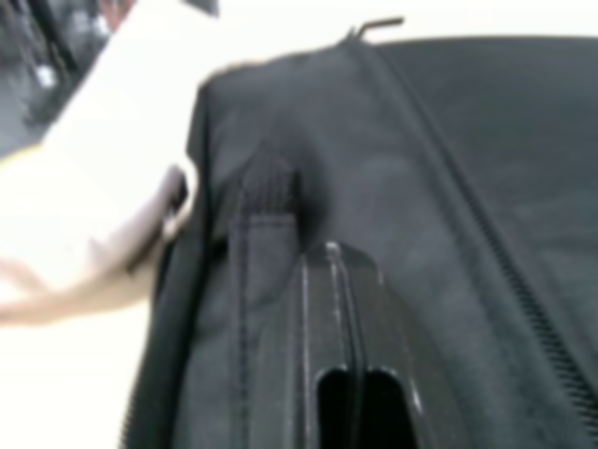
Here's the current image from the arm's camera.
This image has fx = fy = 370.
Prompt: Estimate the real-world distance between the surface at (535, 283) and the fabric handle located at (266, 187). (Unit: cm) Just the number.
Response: 7.6

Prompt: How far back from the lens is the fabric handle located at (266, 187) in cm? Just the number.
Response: 11.4

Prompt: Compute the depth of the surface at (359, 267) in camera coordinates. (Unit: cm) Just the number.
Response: 7.6

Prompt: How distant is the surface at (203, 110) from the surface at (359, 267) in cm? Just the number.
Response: 13.8

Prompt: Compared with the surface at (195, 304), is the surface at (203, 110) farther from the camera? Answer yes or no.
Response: yes

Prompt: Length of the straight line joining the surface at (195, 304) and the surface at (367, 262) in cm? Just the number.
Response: 4.9

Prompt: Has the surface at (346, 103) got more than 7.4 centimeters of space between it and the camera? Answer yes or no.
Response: yes

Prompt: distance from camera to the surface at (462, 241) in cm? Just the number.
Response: 10.0

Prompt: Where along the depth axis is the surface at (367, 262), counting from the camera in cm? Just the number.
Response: 7.8

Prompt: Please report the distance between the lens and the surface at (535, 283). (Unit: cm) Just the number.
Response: 8.6

